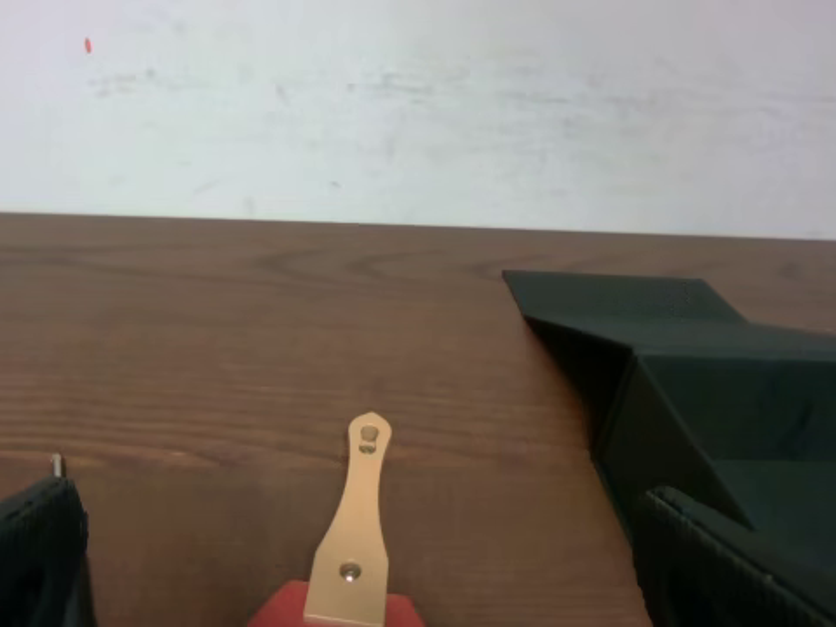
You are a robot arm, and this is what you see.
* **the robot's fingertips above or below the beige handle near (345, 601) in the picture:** Above
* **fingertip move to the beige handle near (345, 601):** Left by 1 centimeter, down by 14 centimeters and forward by 9 centimeters
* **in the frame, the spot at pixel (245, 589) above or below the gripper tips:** Below
